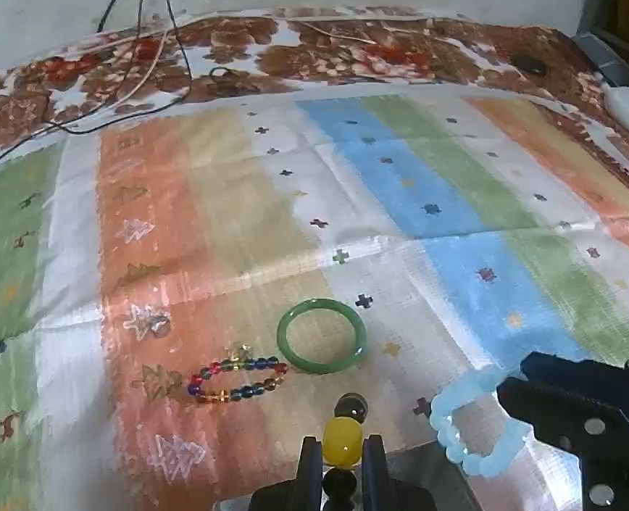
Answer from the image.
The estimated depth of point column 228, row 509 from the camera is 19.8 centimeters.
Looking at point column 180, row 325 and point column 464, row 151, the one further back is point column 464, row 151.
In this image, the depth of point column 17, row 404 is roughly 29.1 centimeters.
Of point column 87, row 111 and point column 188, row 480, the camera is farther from point column 87, row 111.
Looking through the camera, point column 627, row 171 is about 71.5 centimeters away.
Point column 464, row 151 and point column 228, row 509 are 59.8 centimeters apart.
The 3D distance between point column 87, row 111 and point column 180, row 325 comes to 53.0 centimeters.
